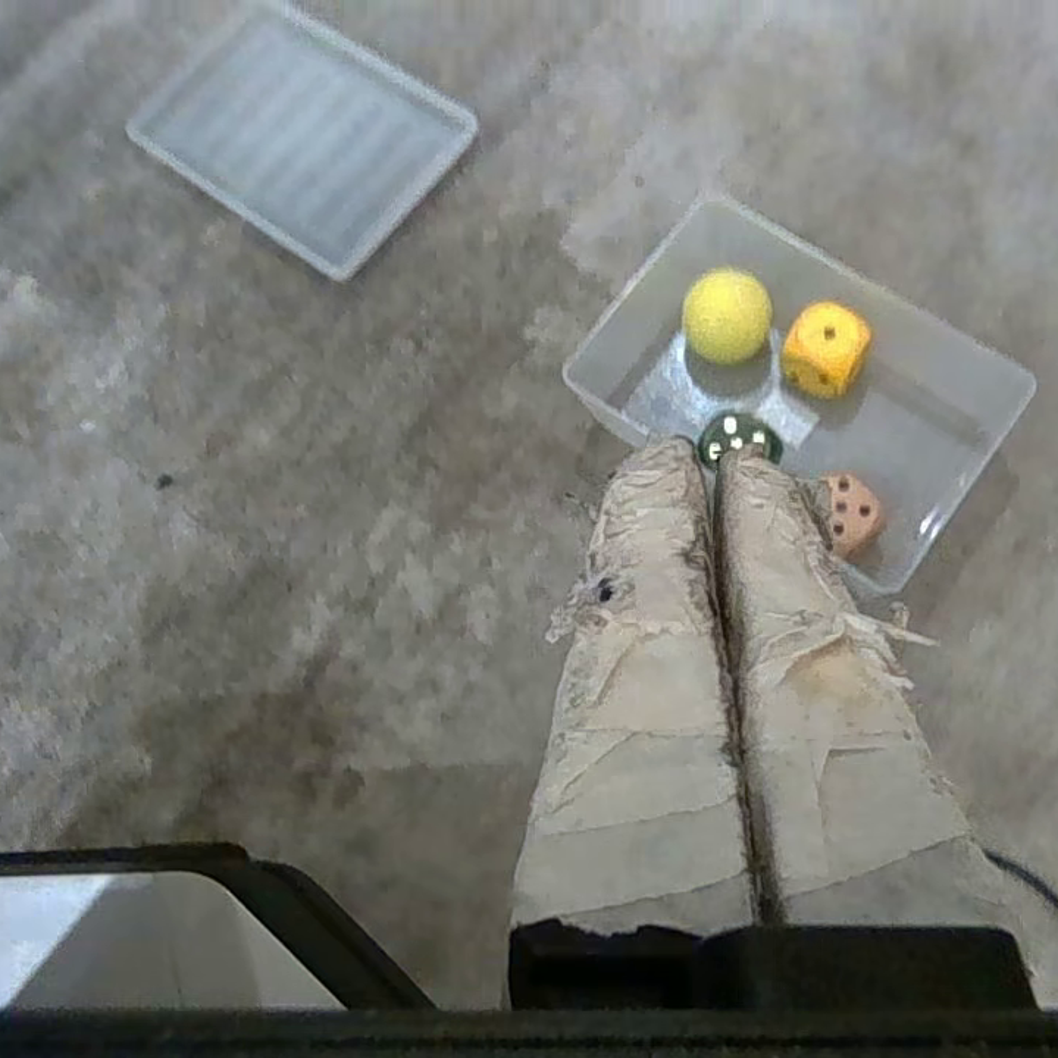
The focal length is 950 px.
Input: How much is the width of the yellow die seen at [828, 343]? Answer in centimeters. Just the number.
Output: 5.4
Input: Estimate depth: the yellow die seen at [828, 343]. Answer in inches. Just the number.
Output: 25.4
